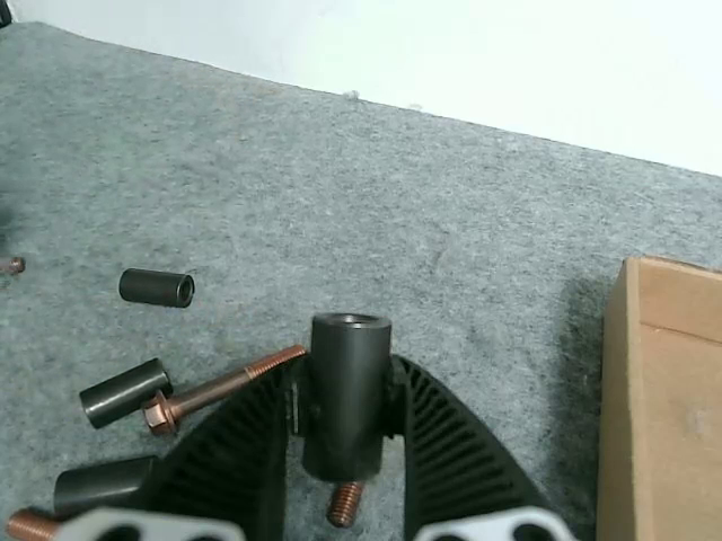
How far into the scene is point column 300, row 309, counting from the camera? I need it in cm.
26.8 centimetres or so.
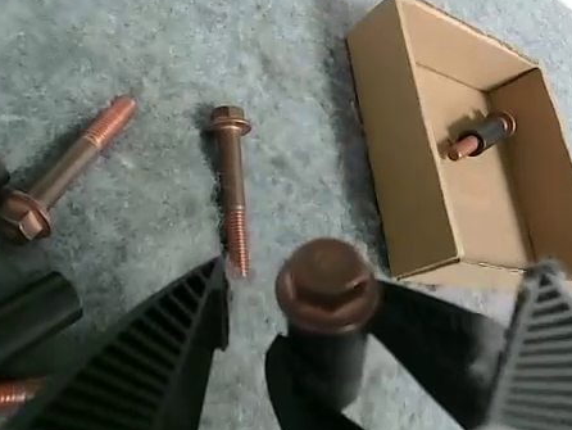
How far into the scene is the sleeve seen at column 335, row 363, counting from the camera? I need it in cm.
12.0 centimetres or so.
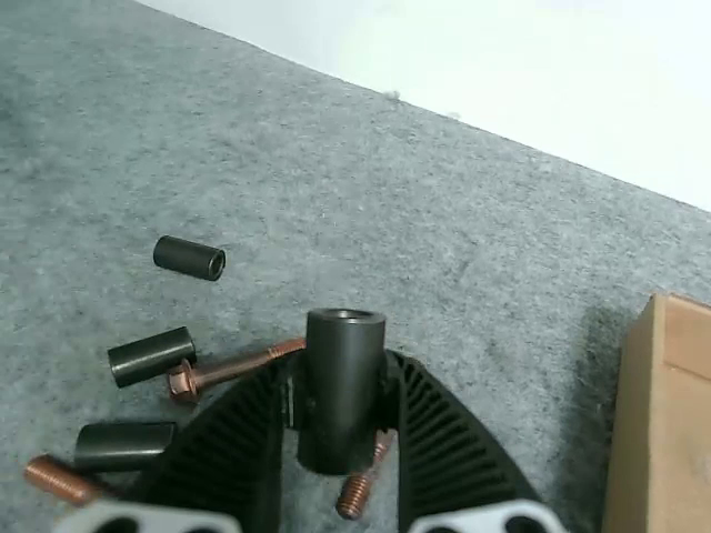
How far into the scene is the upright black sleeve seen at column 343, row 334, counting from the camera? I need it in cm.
11.8 centimetres or so.
